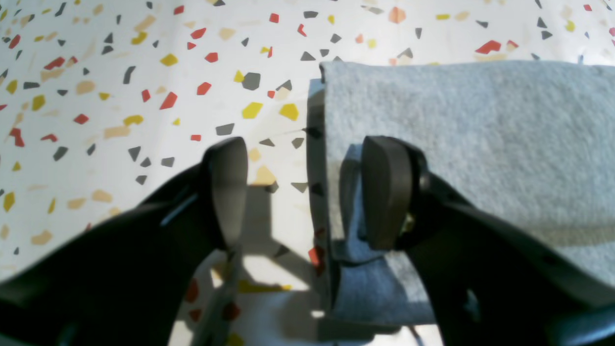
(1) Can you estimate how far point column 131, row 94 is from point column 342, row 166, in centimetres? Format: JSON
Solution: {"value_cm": 16.1}
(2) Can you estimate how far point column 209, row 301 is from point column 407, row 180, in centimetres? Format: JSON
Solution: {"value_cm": 12.7}
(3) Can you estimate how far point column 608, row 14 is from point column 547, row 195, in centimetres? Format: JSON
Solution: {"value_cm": 15.9}
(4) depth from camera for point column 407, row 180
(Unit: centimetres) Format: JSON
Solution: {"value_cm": 7.7}
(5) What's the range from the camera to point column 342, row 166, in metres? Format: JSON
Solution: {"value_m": 0.122}
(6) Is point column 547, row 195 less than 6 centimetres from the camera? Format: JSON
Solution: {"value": false}
